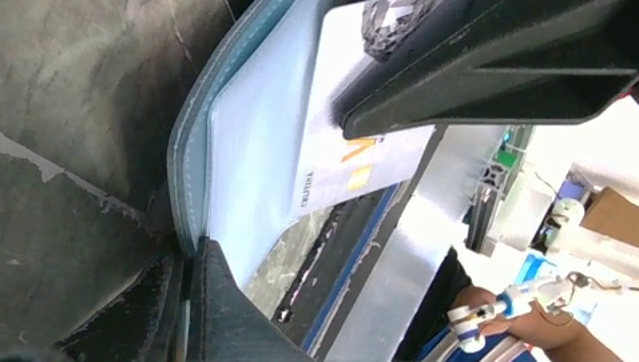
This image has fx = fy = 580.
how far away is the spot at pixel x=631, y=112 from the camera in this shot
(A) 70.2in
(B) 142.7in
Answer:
(A)
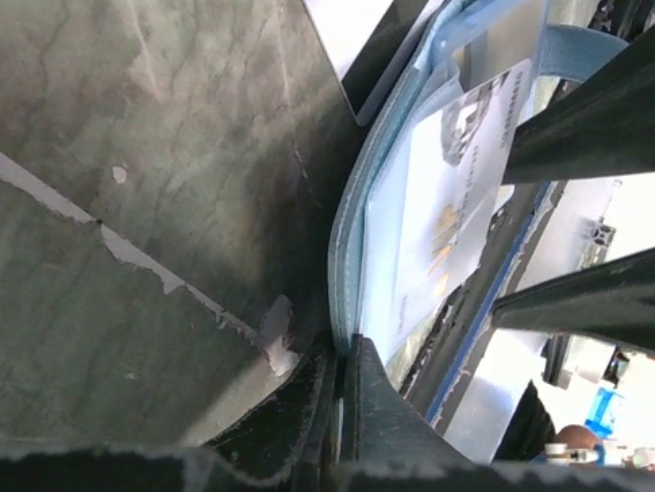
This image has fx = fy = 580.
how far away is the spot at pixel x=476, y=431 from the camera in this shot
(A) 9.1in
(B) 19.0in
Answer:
(B)
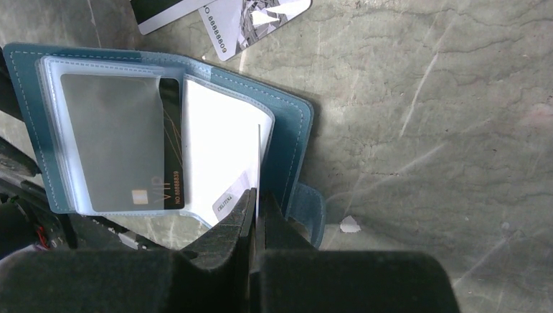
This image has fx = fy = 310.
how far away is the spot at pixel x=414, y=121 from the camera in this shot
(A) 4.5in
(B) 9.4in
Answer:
(A)
